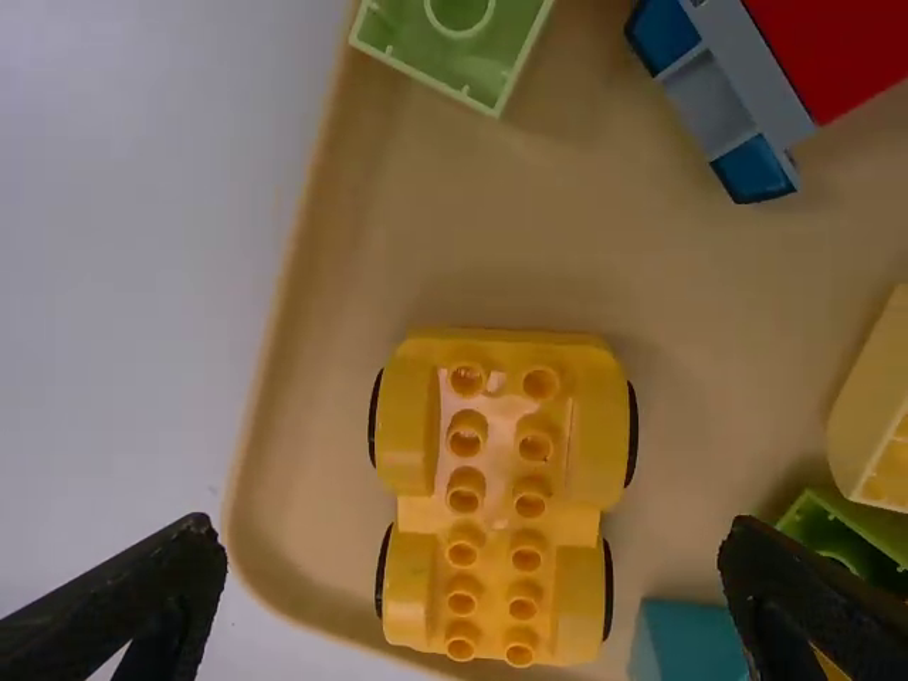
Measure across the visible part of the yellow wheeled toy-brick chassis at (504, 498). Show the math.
True size ≈ 5.4 cm
Opposite edges: (393, 495), (616, 502)
Apparent size = sqrt((616 - 393)^2 + (502 - 495)^2) = 223 px
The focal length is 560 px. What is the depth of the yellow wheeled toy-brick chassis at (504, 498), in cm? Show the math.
Distance from the camera = focal length * true size / apparent size = 560 * 5.4 / 223 = 13.6 cm
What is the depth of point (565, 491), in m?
0.136
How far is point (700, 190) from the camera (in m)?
0.131
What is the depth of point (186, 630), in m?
0.084
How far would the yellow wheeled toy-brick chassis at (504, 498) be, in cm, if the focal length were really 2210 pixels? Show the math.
Distance from the camera = focal length * true size / apparent size = 2210 * 5.4 / 223 = 53.5 cm
